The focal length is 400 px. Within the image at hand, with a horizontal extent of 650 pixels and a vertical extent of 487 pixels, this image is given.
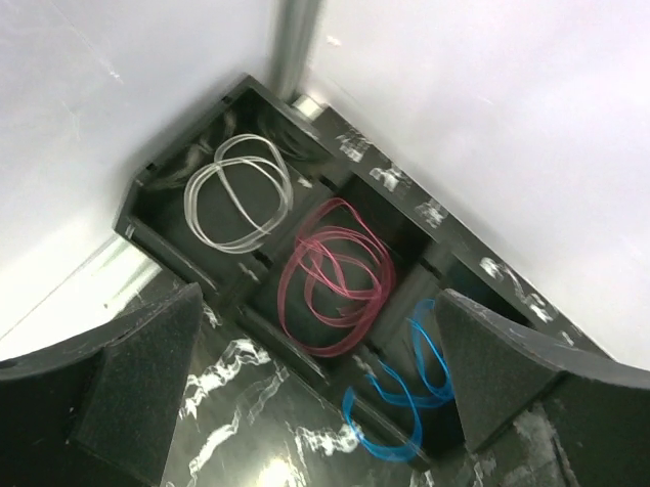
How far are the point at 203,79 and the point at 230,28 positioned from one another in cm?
4.6

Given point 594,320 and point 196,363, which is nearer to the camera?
point 196,363

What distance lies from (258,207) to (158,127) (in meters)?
0.125

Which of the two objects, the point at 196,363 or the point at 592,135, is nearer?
the point at 592,135

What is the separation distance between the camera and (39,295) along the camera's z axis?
0.348 meters

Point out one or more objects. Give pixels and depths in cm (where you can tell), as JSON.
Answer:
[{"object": "black divided tray", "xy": [140, 192], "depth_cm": 32.7}, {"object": "blue cable", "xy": [406, 397]}, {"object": "red cable", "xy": [335, 274]}]

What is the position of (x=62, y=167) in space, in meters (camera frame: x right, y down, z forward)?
(-0.175, -0.051, 0.264)

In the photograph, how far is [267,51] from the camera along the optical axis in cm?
38.4

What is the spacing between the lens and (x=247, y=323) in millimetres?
348

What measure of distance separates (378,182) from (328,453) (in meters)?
0.260

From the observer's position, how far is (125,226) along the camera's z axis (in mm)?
344

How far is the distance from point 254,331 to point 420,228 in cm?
17.4

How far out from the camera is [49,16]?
0.599 feet

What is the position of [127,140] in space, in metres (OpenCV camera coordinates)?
(-0.150, -0.078, 0.302)

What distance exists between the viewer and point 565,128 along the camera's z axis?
0.286 m

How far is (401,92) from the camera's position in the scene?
0.369 meters

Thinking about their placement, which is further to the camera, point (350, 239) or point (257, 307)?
point (350, 239)

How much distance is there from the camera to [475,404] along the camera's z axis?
3.99 inches
